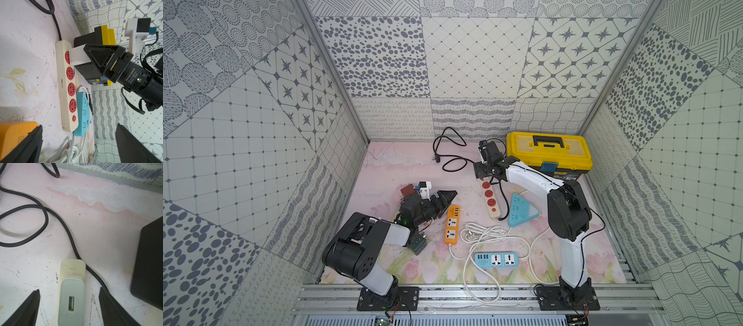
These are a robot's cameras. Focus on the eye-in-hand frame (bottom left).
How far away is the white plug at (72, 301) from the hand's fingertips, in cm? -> 0.7
